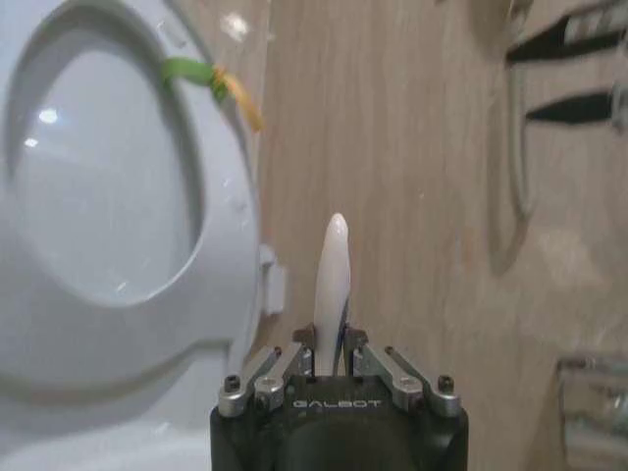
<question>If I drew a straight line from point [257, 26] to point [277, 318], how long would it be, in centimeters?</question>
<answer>That's roughly 69.2 centimeters.</answer>
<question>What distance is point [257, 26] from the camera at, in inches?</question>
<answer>Maybe 39.6 inches.</answer>
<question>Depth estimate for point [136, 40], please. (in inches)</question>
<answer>Roughly 18.0 inches.</answer>
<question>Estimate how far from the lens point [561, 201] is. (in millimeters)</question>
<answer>About 506 millimeters from the camera.</answer>
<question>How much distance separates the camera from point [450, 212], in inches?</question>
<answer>I'd estimate 24.1 inches.</answer>
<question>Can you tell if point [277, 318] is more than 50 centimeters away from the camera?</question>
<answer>Yes</answer>
